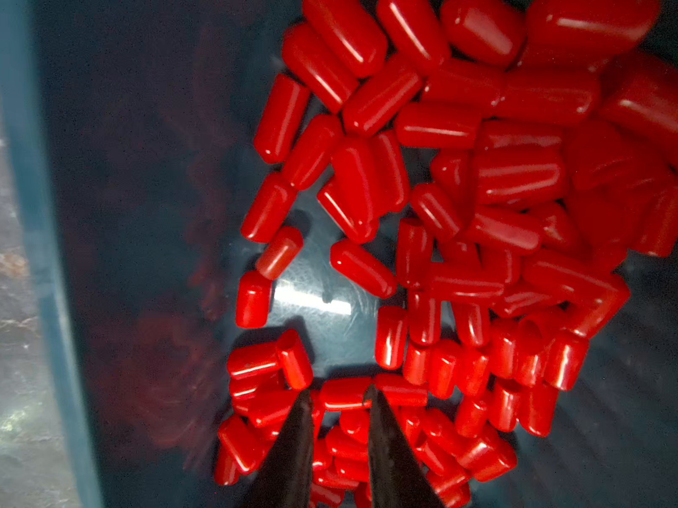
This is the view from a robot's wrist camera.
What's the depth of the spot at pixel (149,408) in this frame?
~7.5cm
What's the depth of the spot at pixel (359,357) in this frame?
~12.8cm
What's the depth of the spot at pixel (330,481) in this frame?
~14.9cm
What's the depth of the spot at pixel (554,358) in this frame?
~11.1cm
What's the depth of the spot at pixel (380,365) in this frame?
~13.0cm
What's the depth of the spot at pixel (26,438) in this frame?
~16.9cm
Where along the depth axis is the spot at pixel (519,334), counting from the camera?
~10.9cm
